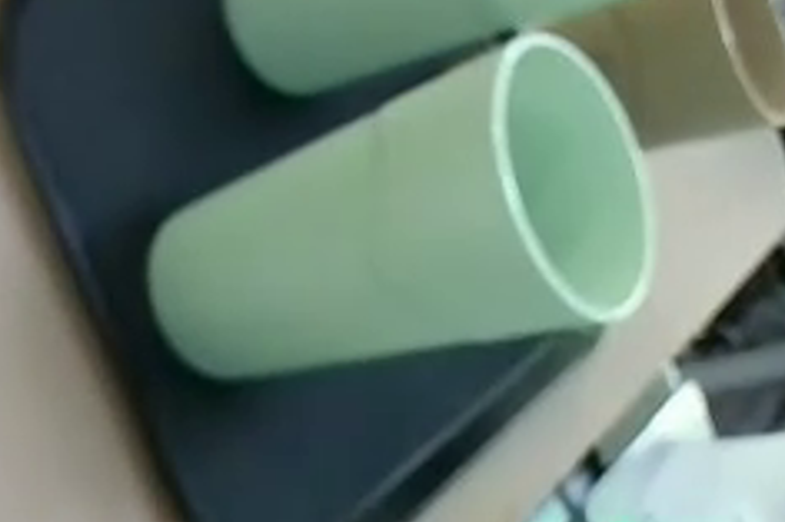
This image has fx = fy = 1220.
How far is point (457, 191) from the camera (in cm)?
32.4
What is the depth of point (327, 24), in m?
0.45
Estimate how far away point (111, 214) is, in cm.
41.7
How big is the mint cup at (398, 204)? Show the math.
Physical size ≈ 16.7 cm
Edge pixels: (155, 241), (639, 168)
Size in pixels = √((639 − 155)² + (241 − 168)²) = 489 px
